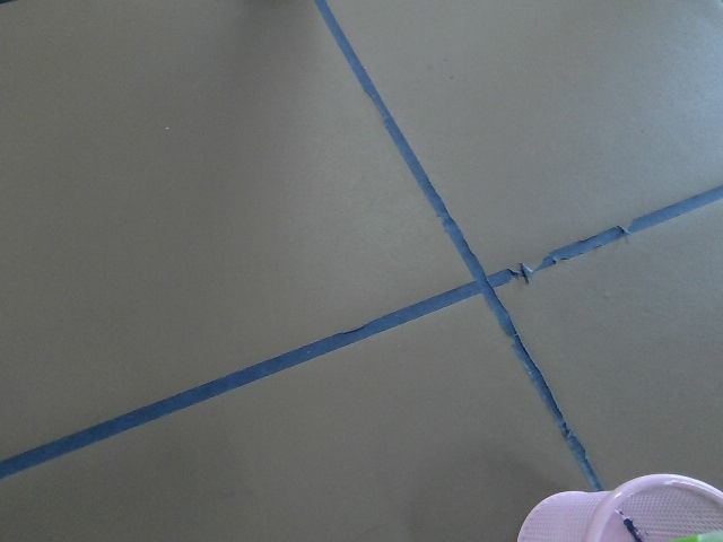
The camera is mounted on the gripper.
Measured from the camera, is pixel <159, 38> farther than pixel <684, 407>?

Yes

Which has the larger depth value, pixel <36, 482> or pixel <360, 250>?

Pixel <360, 250>, I'd say.

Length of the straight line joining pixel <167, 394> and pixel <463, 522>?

Looks like 19.9cm.

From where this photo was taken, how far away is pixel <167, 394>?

33.4cm, roughly.

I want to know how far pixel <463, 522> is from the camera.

Its depth is about 31.4cm.

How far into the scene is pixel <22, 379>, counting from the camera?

33.2cm from the camera.

